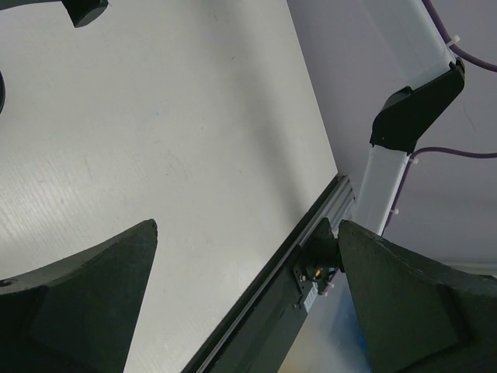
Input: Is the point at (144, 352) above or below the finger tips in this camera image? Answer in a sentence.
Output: The point at (144, 352) appears below the finger tips in the camera image.
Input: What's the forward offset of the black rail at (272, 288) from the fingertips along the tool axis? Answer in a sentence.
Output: It's 13cm.
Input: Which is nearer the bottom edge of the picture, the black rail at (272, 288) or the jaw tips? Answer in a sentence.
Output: The black rail at (272, 288) is closer to the bottom edge than the jaw tips.
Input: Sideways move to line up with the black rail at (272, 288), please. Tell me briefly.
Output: Roughly 4cm right for the black rail at (272, 288).
